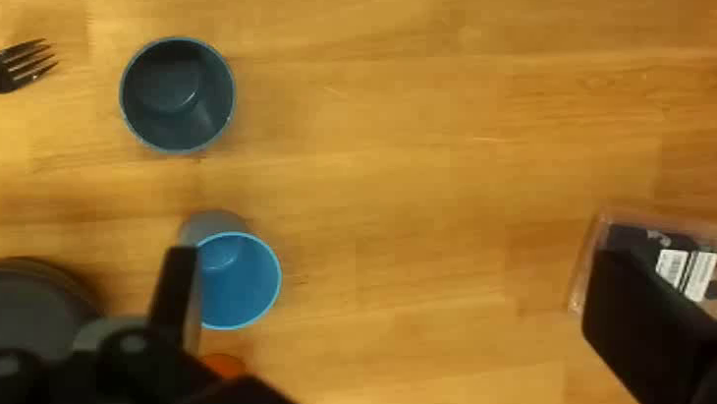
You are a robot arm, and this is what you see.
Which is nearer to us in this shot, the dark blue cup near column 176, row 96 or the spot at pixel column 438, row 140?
The dark blue cup near column 176, row 96
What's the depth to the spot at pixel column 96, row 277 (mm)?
About 564 mm
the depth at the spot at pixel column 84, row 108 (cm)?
About 51.9 cm
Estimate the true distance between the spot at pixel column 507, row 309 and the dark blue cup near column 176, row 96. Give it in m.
About 0.374 m
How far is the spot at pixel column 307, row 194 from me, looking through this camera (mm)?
About 603 mm
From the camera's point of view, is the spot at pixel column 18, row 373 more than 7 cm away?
Yes
